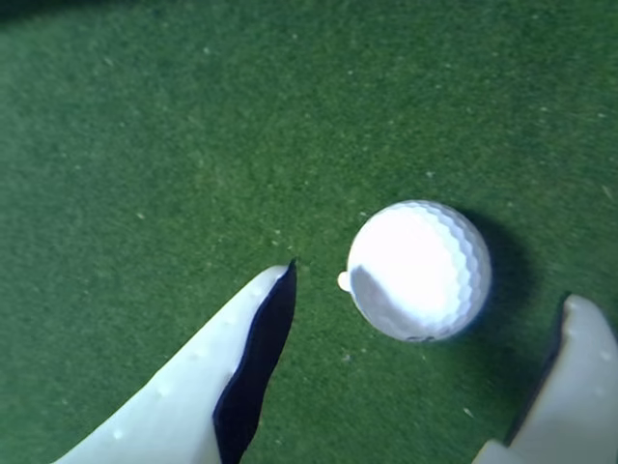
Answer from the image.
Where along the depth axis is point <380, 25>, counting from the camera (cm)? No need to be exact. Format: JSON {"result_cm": 11}
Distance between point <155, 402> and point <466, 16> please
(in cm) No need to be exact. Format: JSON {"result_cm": 15}
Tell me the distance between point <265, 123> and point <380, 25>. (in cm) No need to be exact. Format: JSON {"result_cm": 5}
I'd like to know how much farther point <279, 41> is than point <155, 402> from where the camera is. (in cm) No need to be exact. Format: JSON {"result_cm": 5}
